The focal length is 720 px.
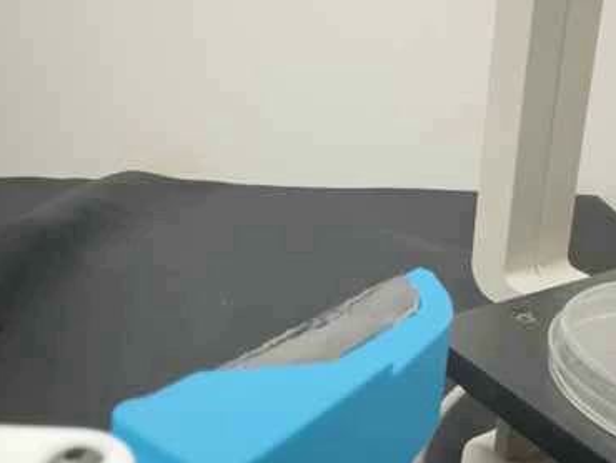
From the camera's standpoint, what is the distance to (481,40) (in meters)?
0.778

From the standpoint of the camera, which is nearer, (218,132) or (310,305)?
(310,305)

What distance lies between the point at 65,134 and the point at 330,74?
1.071 ft

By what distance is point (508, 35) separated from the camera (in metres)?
0.289

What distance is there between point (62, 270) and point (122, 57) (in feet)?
0.962

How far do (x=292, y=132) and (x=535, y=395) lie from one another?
0.645 metres

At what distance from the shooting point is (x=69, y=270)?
65.6 cm

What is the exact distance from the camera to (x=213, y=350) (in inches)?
20.96

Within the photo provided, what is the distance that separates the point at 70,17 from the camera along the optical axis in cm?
82.2

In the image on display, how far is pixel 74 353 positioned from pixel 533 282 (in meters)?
0.356

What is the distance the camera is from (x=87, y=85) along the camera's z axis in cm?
85.0

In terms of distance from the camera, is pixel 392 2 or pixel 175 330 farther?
pixel 392 2

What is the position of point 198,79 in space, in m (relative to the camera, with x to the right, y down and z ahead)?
(-0.125, -0.176, 0.832)

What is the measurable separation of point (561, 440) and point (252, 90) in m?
0.672

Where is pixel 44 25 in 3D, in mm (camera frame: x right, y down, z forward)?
(-299, -234, 829)

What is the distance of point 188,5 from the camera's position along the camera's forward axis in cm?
80.3

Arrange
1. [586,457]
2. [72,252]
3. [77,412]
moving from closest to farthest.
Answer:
1. [586,457]
2. [77,412]
3. [72,252]

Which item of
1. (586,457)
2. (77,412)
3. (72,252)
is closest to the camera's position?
(586,457)

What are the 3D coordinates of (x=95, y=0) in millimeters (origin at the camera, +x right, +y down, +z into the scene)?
(-237, -258, 812)

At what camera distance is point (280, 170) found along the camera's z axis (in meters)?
0.861

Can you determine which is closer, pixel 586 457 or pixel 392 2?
pixel 586 457

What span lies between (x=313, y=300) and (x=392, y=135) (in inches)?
12.13

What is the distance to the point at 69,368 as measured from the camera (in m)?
0.522
